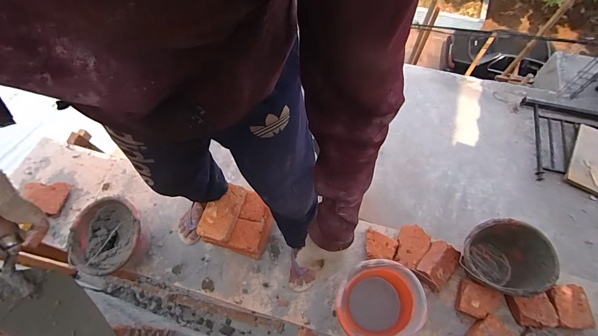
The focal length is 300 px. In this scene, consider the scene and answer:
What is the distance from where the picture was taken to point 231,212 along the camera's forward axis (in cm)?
101.0

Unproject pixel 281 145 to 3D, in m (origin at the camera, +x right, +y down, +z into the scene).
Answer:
(-0.030, -0.039, 0.516)

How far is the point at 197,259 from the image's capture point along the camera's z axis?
108.9 cm

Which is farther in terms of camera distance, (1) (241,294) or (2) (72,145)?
(2) (72,145)

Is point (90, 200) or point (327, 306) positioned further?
point (90, 200)

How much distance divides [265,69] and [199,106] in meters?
0.094

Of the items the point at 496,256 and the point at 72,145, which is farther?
the point at 72,145

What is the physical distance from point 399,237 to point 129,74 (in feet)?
3.255

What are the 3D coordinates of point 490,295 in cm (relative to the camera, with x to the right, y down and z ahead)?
(63.2, 42.3, 99.9)

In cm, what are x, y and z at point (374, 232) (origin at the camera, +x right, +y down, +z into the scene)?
(26.4, 22.5, 105.7)

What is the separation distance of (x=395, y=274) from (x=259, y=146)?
65.8cm

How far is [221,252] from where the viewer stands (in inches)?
43.41

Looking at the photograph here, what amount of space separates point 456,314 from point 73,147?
5.335ft

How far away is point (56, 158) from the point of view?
128.9cm

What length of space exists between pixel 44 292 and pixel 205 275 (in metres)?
0.733

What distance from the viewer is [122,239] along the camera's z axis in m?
1.011

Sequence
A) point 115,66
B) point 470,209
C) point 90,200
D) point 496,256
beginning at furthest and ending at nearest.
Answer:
point 470,209
point 90,200
point 496,256
point 115,66

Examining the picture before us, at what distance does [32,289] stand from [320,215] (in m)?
0.368

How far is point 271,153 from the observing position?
512 millimetres

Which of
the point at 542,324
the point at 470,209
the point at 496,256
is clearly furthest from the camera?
the point at 470,209

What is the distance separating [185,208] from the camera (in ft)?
3.773

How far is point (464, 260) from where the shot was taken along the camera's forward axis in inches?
35.77

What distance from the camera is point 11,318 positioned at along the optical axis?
1.086ft
